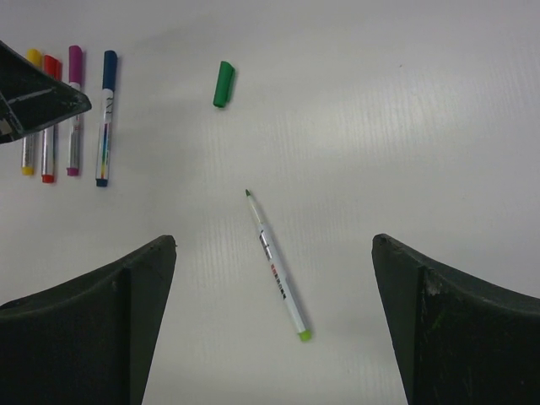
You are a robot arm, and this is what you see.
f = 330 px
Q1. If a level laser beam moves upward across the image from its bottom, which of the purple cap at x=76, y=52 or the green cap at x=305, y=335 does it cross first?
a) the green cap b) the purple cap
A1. a)

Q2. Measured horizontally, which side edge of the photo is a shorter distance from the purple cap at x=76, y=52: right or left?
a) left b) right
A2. a)

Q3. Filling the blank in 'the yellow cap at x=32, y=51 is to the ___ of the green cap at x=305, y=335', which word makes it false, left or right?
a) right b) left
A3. a)

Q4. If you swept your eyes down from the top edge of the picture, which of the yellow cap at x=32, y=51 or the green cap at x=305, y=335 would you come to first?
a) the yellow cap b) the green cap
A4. a)

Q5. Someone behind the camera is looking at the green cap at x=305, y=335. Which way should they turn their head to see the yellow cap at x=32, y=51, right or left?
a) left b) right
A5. a)

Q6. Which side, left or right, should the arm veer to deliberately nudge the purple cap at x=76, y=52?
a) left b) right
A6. a)

